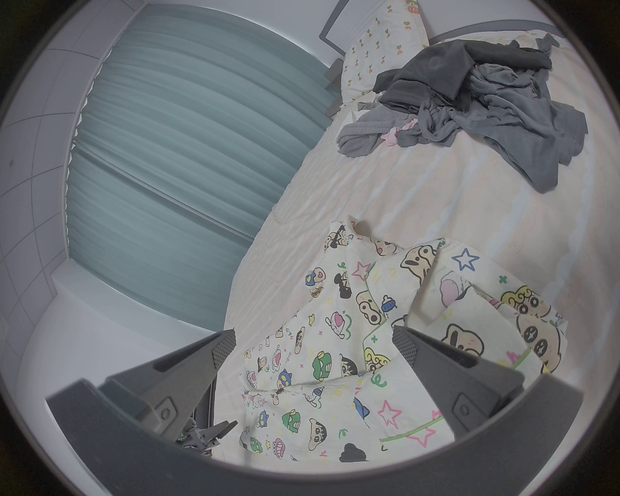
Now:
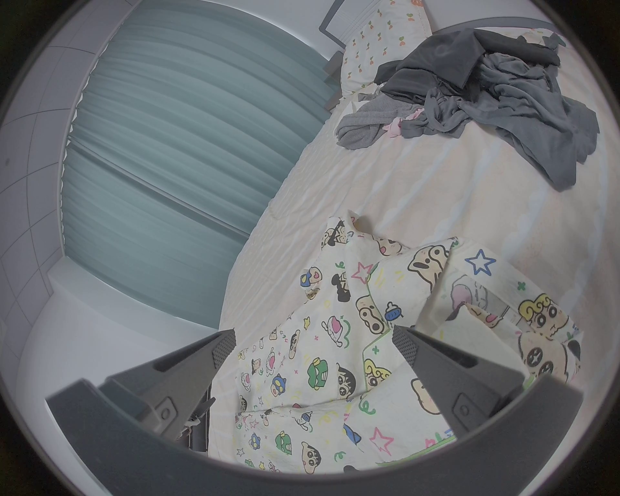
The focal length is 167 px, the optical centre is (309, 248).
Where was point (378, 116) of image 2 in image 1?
[376, 125]
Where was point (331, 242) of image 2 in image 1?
[333, 245]
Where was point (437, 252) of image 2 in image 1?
[425, 251]
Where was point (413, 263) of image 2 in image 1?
[405, 261]
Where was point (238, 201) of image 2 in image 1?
[241, 206]
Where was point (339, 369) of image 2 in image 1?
[342, 359]
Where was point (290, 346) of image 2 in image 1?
[296, 342]
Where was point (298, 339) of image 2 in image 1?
[303, 335]
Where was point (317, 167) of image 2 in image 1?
[319, 173]
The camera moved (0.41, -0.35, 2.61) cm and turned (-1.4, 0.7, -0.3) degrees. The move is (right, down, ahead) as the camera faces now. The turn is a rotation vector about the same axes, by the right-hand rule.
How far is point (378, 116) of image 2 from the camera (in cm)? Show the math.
Match in image 1: (376, 125)
Lens distortion: too large to triangulate
Estimated depth ≈ 31.0 cm
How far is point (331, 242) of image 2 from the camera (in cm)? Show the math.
Match in image 1: (333, 245)
Lens distortion: small
Without the rotation = (333, 245) rotated by (1.4, -0.7, 0.3) degrees = (331, 241)
Disparity in y = 241 - 242 = -1 px, too small to triangulate
Estimated depth ≈ 25.8 cm
